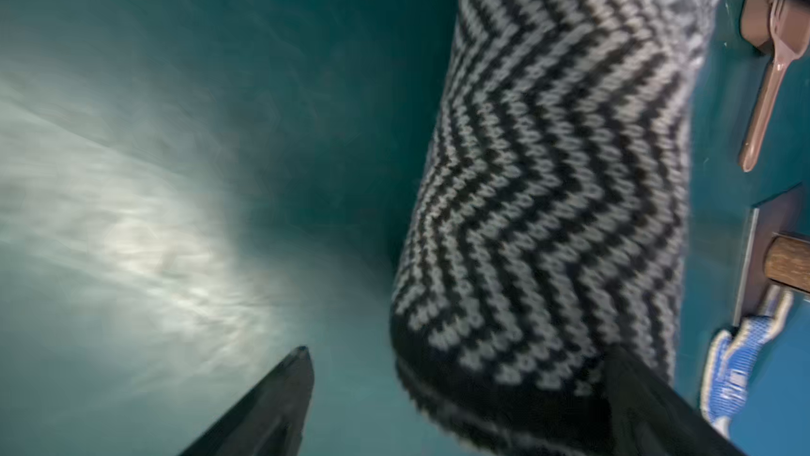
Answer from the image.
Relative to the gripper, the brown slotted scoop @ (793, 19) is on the right.
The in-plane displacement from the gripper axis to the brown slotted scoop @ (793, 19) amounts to 29.1 cm right and 9.0 cm up.
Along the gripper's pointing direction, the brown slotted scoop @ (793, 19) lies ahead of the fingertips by 24.6 cm.
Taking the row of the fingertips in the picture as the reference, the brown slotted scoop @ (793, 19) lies above it.
